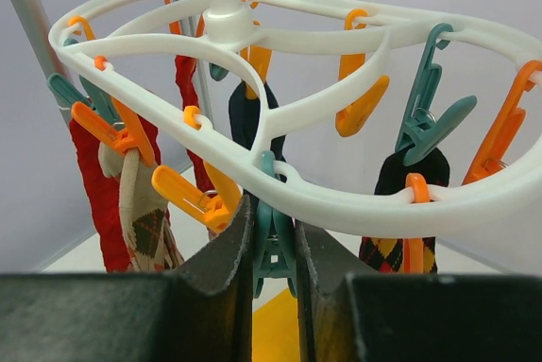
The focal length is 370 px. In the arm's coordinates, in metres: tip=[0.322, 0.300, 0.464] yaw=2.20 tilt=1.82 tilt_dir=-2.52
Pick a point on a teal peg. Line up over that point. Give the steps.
Teal peg: pixel (269, 255)
Where the gripper would land: (275, 205)
Error right in the image ~ -0.003 m
Error up in the image ~ -0.024 m
Image right, in the arm's axes = (cos(yaw), sin(yaw)) = (cos(2.20), sin(2.20)) = (-0.589, 0.808)
Image up, in the arm's axes = (-sin(yaw), cos(yaw)) = (-0.808, -0.589)
Move = error right * image right + error up * image up = -0.003 * (-0.589, 0.808) + (-0.024) * (-0.808, -0.589) = (0.021, 0.012) m
Target = tip + move = (0.322, 0.300) + (0.021, 0.012) = (0.343, 0.312) m
Distance to move = sqrt(0.021**2 + 0.012**2) = 0.024 m
Lined up already (within 0.02 m)? 0.024 >= 0.02, so no
